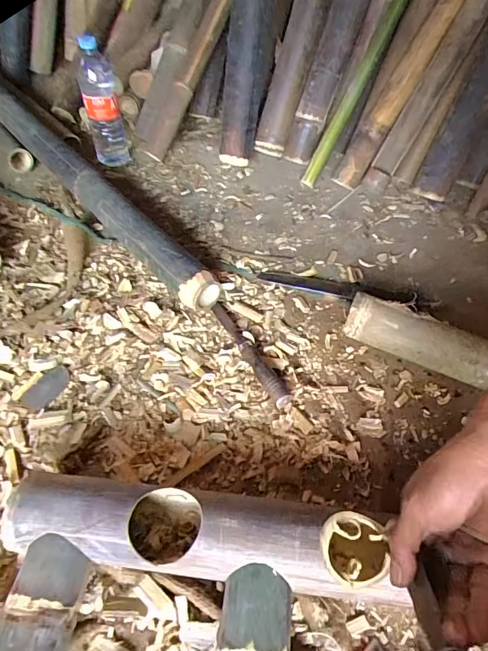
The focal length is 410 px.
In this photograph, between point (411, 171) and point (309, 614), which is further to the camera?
point (411, 171)

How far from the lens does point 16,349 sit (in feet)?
1.936

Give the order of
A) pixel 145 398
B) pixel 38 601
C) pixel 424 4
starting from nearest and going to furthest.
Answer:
pixel 38 601, pixel 145 398, pixel 424 4

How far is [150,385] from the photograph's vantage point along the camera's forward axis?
1.846 ft

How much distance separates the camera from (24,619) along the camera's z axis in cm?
36.0

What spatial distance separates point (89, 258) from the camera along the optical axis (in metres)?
0.704

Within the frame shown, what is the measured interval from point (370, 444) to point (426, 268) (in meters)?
0.335

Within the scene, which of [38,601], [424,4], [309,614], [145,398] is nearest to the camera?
[38,601]

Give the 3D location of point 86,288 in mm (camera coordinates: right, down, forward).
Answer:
(-258, -61, 667)

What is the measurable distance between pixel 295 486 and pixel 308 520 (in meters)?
0.088

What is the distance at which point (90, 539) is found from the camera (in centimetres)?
39.6

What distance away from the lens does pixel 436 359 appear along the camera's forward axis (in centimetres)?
53.3

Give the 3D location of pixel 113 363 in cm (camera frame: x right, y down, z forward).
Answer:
(-19.0, 5.5, 58.9)

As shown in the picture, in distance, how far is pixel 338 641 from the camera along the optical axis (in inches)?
15.41

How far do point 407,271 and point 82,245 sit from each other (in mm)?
556

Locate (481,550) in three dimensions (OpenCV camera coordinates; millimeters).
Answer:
(177, 168, 301)

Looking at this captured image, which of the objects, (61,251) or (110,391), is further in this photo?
(61,251)

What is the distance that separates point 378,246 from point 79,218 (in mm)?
571

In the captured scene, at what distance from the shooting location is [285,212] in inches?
30.73

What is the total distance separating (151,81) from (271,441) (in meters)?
0.786

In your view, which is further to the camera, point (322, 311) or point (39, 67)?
point (39, 67)

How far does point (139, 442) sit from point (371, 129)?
2.177ft

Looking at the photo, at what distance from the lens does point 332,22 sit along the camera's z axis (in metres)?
0.717
